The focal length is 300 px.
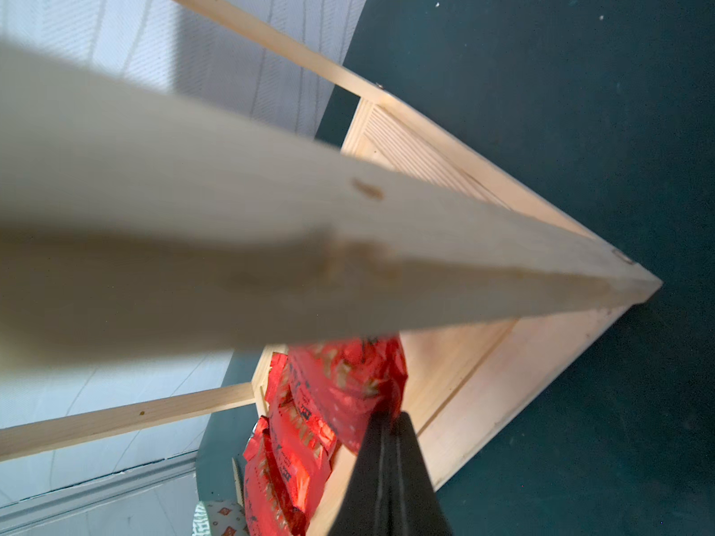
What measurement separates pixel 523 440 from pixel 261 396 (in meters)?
0.251

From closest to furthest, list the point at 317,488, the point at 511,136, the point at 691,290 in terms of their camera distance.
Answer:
the point at 691,290 < the point at 511,136 < the point at 317,488

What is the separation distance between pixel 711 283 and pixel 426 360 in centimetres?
10.6

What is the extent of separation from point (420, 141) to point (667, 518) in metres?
0.169

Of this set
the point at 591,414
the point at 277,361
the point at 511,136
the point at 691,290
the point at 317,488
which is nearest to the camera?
the point at 691,290

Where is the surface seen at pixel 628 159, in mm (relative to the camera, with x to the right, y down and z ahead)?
(100, -37, 102)

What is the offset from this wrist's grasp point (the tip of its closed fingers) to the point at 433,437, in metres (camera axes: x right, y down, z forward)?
(0.028, 0.027, 0.047)

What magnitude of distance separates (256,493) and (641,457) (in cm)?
23.9

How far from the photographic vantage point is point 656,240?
0.095 m

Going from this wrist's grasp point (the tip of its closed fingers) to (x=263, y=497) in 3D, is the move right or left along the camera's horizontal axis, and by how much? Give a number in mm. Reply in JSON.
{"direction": "left", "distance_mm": 75}

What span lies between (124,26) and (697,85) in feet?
1.093

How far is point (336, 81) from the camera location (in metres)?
0.177

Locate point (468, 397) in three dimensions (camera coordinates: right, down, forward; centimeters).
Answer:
(5.0, 5.3, 13.0)

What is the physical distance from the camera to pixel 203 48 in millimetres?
252

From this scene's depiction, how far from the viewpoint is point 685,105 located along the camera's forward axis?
0.090 m

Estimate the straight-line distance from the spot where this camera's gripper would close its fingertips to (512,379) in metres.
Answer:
0.059

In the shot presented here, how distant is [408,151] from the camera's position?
16.6cm

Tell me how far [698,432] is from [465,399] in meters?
0.073

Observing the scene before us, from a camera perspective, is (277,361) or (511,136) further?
(277,361)

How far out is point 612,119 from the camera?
107mm

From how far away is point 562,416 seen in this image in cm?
11.6

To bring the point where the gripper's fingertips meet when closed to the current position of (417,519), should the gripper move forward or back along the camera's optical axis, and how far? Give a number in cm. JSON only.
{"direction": "back", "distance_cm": 4.1}

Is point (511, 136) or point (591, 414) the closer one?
point (591, 414)

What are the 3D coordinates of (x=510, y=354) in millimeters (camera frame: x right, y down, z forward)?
(62, 33, 118)

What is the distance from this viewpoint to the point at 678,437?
0.089 m

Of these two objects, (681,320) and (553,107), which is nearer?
(681,320)

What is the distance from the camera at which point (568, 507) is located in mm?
112
